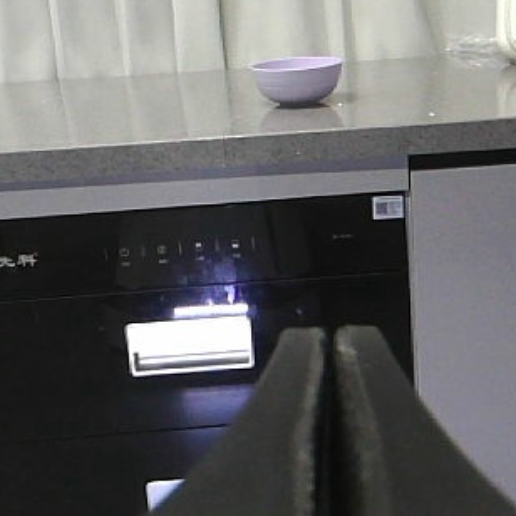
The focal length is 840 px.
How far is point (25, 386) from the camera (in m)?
1.115
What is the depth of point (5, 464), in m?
1.146
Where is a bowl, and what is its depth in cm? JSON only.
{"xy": [290, 81], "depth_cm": 113.6}
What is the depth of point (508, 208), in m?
1.059
